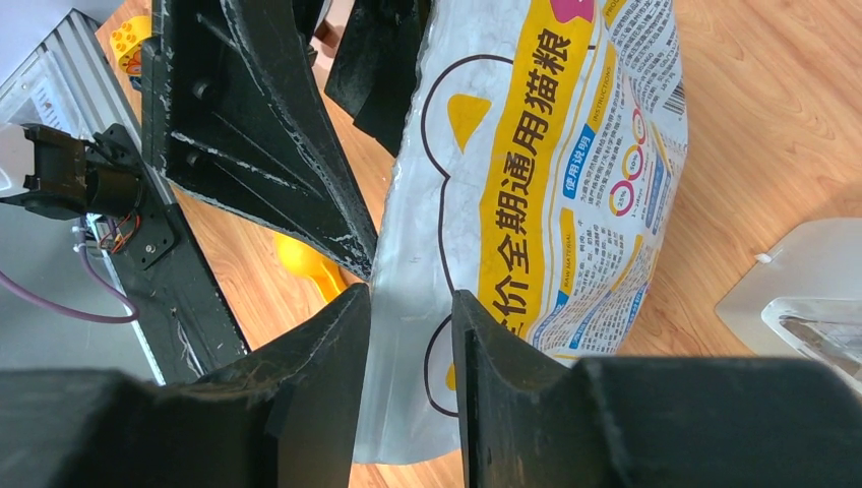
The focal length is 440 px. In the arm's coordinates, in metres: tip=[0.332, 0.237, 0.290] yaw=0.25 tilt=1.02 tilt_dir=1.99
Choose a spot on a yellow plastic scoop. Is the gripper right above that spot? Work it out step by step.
Yellow plastic scoop: at (303, 261)
Where the gripper would land: (411, 294)
Error right in the picture ~ -0.192 m
Error up in the picture ~ 0.032 m
Picture right, in the arm's axes = (cos(yaw), sin(yaw)) = (cos(0.25), sin(0.25)) = (0.969, 0.247)
Picture up, in the arm's axes = (-sin(yaw), cos(yaw)) = (-0.247, 0.969)
Move = error right * picture right + error up * picture up = -0.192 * (0.969, 0.247) + 0.032 * (-0.247, 0.969) = (-0.194, -0.016) m
New position = tip + move = (0.332, 0.237) + (-0.194, -0.016) = (0.138, 0.221) m
Length of the move = sqrt((-0.194)**2 + (-0.016)**2) = 0.195 m
Lined up (within 0.02 m)? 0.195 >= 0.02, so no
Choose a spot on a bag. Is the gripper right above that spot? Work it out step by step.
Bag: at (546, 141)
Where the gripper would land: (411, 294)
Error right in the picture ~ 0.047 m
Error up in the picture ~ 0.063 m
Picture right, in the arm's axes = (cos(yaw), sin(yaw)) = (cos(0.25), sin(0.25)) = (0.969, 0.247)
Picture up, in the arm's axes = (-sin(yaw), cos(yaw)) = (-0.247, 0.969)
Move = error right * picture right + error up * picture up = 0.047 * (0.969, 0.247) + 0.063 * (-0.247, 0.969) = (0.030, 0.073) m
New position = tip + move = (0.332, 0.237) + (0.030, 0.073) = (0.362, 0.310) m
Length of the move = sqrt(0.030**2 + 0.073**2) = 0.079 m
Lined up (within 0.02 m)? 0.079 >= 0.02, so no
